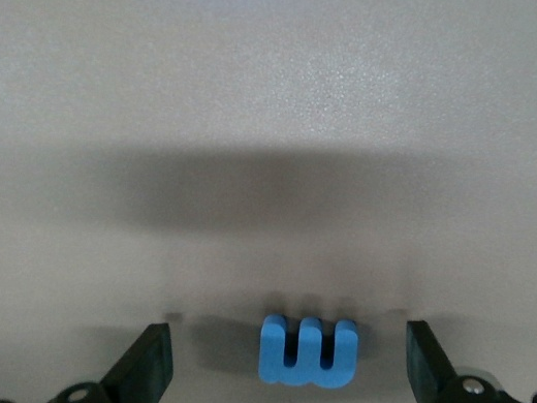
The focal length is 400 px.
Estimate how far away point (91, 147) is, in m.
0.145
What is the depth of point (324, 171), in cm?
14.6
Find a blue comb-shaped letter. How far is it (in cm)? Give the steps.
Pixel: (330, 374)
Edges: (306, 383), (311, 317)
Apparent size = √((311 - 306)² + (383 - 317)²) = 66 px
Physical size ≈ 2.4 cm
Distance from the camera = focal length × physical size / apparent size = 400 × 2.4 / 66 = 14.5 cm
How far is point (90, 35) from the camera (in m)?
0.140
